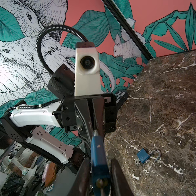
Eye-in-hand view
From where this photo was taken, how far away is the brass keyway seen at (99, 183)?
~72 millimetres
